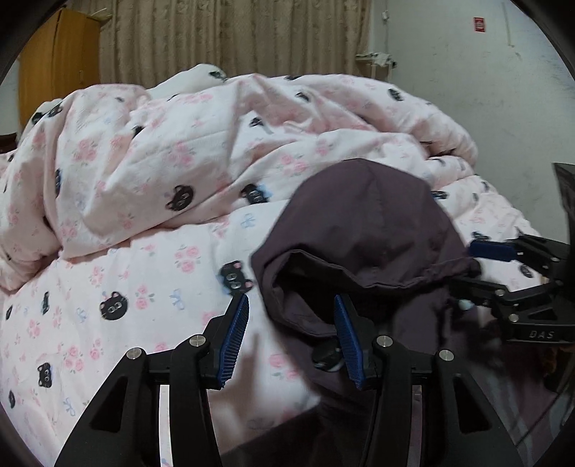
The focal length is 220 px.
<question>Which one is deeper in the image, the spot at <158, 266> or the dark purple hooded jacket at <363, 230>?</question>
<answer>The spot at <158, 266> is the more distant one.</answer>
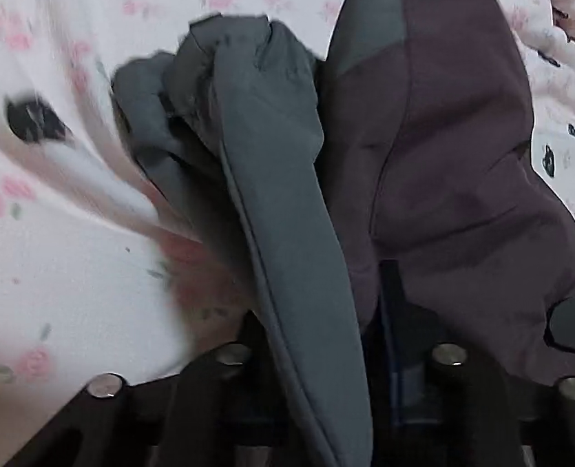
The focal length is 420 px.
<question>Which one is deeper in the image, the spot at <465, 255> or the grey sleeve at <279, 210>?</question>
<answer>The spot at <465, 255> is the more distant one.</answer>
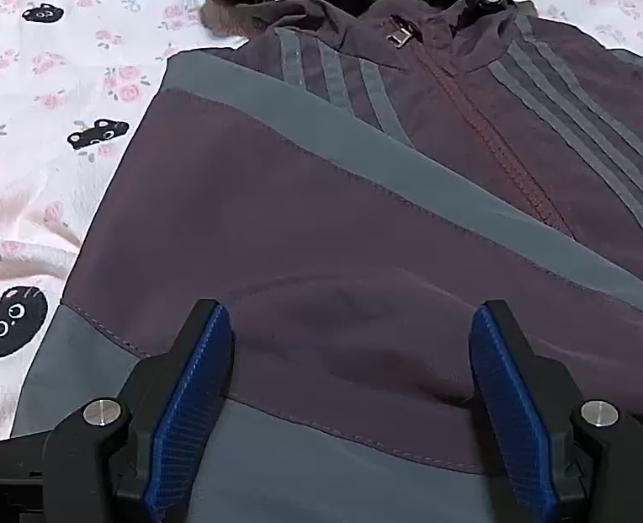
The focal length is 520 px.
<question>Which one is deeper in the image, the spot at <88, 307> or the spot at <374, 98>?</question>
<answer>The spot at <374, 98> is the more distant one.</answer>
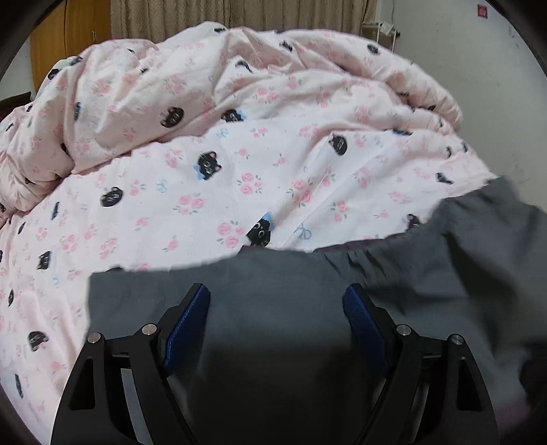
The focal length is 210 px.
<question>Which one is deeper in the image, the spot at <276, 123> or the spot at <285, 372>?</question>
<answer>The spot at <276, 123> is the more distant one.</answer>
